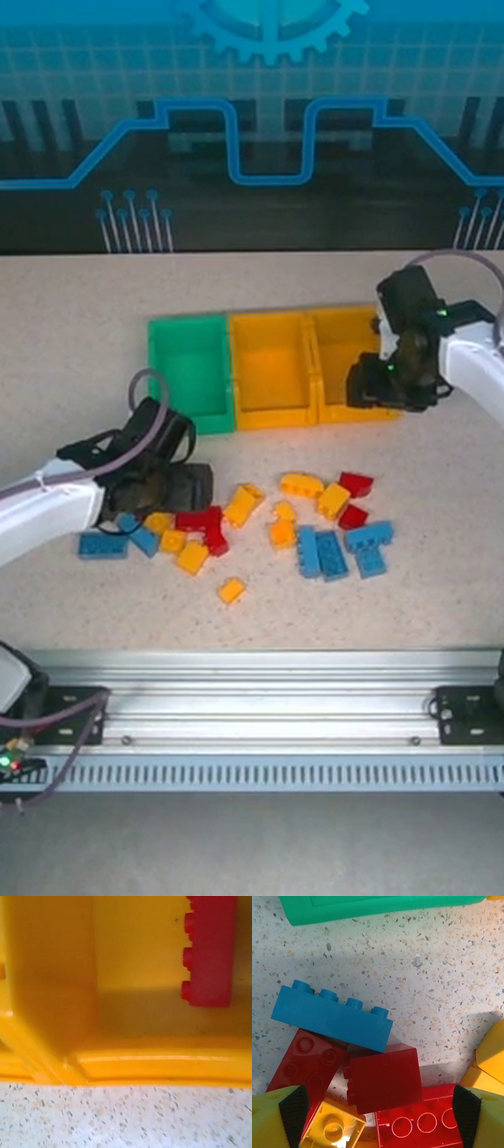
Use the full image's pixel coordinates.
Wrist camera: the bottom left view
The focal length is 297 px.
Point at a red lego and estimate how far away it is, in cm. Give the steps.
Location: (209, 947)
Edge pixels: (191, 941), (234, 943)
Size in pixels = √((234 - 191)² + (943 - 941)²) = 43 px
Real size ≈ 2.0 cm
Distance from the camera = focal length × real size / size in pixels = 297 × 2.0 / 43 = 13.8 cm
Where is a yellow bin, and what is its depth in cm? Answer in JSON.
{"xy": [167, 1067], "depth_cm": 14.4}
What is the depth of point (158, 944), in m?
0.17
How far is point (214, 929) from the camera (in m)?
0.14
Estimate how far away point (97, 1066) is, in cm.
14.9
